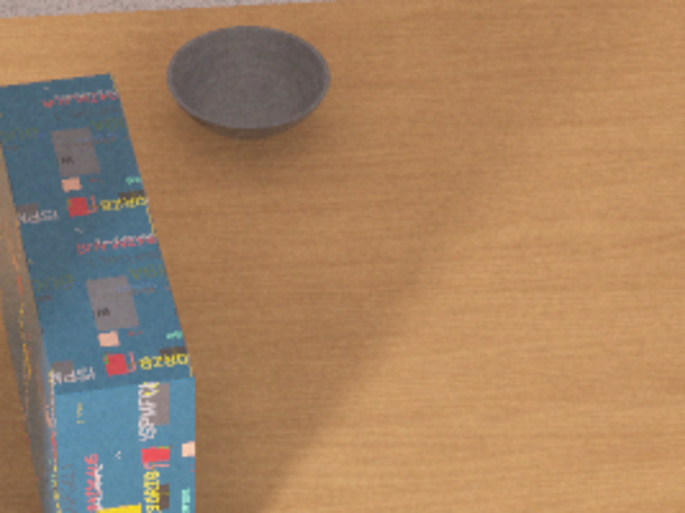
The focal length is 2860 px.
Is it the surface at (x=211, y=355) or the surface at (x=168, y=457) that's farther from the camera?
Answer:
the surface at (x=211, y=355)
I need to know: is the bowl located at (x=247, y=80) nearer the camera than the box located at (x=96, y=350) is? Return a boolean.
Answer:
false
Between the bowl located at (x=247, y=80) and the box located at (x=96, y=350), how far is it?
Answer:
~0.42 m
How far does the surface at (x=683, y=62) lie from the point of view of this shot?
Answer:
~1.71 m
